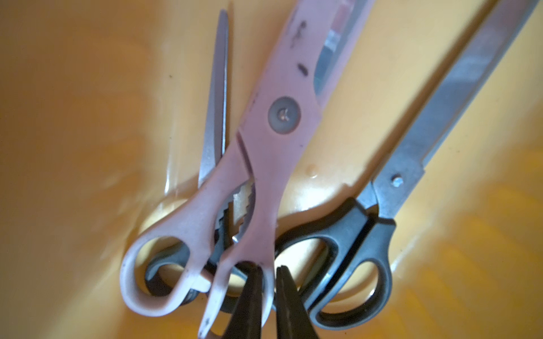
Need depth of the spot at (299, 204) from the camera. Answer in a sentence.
The camera sees the spot at (299, 204) at a depth of 93 millimetres.
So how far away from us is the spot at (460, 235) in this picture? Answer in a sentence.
From where the picture was taken, the spot at (460, 235) is about 85 millimetres away.
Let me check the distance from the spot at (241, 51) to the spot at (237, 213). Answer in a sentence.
The estimated distance from the spot at (237, 213) to the spot at (241, 51) is 66 millimetres.
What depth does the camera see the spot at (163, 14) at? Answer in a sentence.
Looking through the camera, the spot at (163, 14) is about 65 millimetres away.
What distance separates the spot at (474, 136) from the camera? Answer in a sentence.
The camera depth at the spot at (474, 136) is 78 millimetres.
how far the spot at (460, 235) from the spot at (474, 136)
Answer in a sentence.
The spot at (474, 136) lies at a distance from the spot at (460, 235) of about 41 millimetres.
